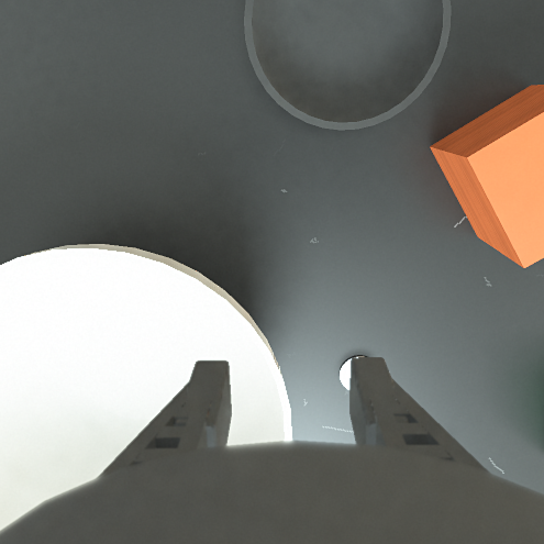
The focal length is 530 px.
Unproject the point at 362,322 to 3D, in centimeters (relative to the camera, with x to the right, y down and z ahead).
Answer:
(4.5, 2.5, 26.4)

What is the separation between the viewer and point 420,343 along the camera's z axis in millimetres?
267

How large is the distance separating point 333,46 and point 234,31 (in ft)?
0.140

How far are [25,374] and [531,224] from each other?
23.6cm

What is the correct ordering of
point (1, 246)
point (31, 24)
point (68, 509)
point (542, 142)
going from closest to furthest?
point (68, 509) < point (542, 142) < point (31, 24) < point (1, 246)

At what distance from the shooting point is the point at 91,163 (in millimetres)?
241

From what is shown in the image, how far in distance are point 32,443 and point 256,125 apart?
18.9 cm

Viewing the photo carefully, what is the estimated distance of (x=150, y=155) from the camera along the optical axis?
24.0 cm

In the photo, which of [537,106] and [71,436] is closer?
[537,106]

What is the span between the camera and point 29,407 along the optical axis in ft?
0.864

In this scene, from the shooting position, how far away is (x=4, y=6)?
0.727ft

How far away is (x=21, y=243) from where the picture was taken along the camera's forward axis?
0.254 metres

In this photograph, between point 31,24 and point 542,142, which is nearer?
point 542,142

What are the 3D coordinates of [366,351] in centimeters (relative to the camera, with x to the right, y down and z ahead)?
(4.8, 4.0, 26.9)

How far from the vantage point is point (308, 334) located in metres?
0.266

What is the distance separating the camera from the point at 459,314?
0.262m

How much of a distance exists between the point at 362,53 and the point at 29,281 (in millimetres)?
173

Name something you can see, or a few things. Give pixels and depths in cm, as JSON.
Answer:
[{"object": "cube", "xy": [522, 171], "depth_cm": 19.1}, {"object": "bowl", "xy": [346, 33], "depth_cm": 21.9}]
